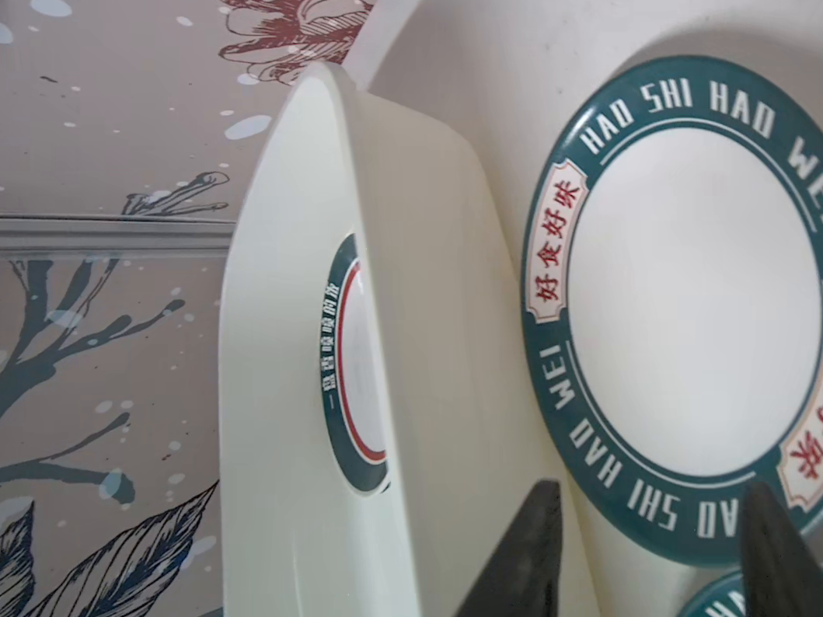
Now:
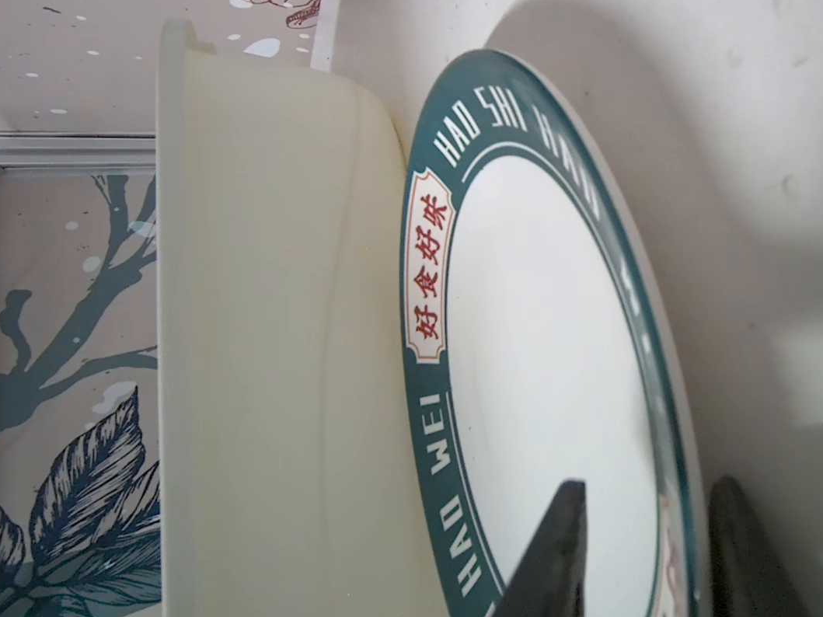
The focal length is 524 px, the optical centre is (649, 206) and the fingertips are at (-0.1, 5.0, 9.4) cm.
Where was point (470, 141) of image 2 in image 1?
[620, 129]
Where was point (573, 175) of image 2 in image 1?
[742, 117]
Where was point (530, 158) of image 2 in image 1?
[688, 125]
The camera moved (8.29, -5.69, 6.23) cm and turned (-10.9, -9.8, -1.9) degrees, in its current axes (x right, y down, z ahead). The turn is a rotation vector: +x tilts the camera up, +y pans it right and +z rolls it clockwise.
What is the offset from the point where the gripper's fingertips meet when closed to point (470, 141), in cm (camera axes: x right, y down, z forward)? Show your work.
Match in image 1: (620, 129)
Lens distortion: small
With the camera's turn undone = (620, 129) rotated by (10.9, 9.8, 1.9) degrees = (715, 22)
Parallax in x = 715 - 470 = 245 px
Pixels from centre = 715 - 649 = 66 px
Depth = (focal length * move right - pixels from centre * move ahead) / parallax = (524 * 8.29 - 66 * 6.23) / 245 = (4343.96 - 411.18) / 245 = 3932.78 / 245 = 16.1 cm
Right of the camera = (x - centre x) * depth / focal length = (470 - 649) * 16.1 / 524 = -5.5 cm
Down from the camera = (y - centre y) * depth / focal length = (141 - 206) * 16.1 / 524 = -2.0 cm
From the fingertips = (right, down, depth) - fingertips = (-5.5, -2.0, 16.1) - (-0.1, 5.0, 9.4) = (-5.4, -7.0, 6.7) cm
Between the fingers? no
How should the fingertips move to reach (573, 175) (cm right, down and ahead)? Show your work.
Match in image 1: (742, 117)
Lens distortion: small
With the camera's turn undone = (742, 117) rotated by (10.9, 9.8, 1.9) degrees = (851, 7)
Parallax in x = 851 - 573 = 278 px
Pixels from centre = 851 - 649 = 202 px
Depth = (focal length * move right - pixels from centre * move ahead) / parallax = (524 * 8.29 - 202 * 6.23) / 278 = (4343.96 - 1258.46) / 278 = 3085.5 / 278 = 11.1 cm
Right of the camera = (x - centre x) * depth / focal length = (573 - 649) * 11.1 / 524 = -1.6 cm
Down from the camera = (y - centre y) * depth / focal length = (175 - 206) * 11.1 / 524 = -0.7 cm
From the fingertips = (right, down, depth) - fingertips = (-1.6, -0.7, 11.1) - (-0.1, 5.0, 9.4) = (-1.5, -5.7, 1.7) cm
Between the fingers? no
